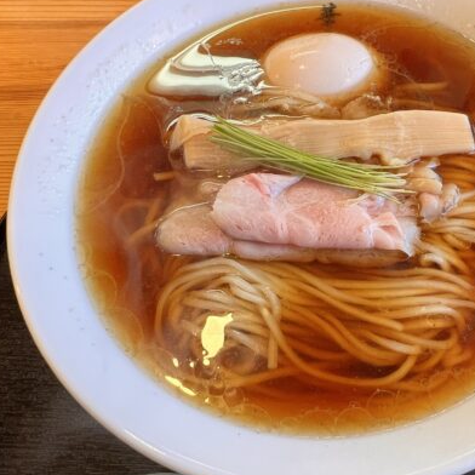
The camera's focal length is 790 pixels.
depth to the chashu pork slice at column 291, row 224 = 293 millimeters
depth to the soft boiled egg at column 324, row 66 = 327 millimeters
depth of pixel column 365, row 201 = 296 millimeters
range to pixel column 382, row 366 = 279 millimeters
distance camera to pixel column 118, row 127 = 309 millimeters
distance camera to pixel column 287, row 305 = 293 millimeters
